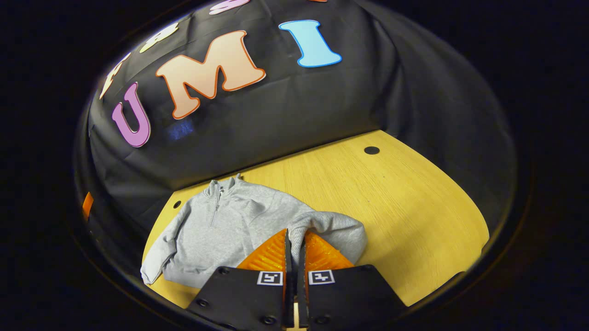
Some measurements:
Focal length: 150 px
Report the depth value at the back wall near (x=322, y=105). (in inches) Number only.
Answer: 18.8
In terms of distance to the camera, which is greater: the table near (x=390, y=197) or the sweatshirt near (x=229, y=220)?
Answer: sweatshirt
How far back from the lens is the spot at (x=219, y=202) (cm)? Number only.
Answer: 45.0
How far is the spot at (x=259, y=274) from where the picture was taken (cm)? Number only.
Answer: 6.3
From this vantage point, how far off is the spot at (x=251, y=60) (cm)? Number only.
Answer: 35.5
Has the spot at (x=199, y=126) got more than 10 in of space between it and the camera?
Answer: yes
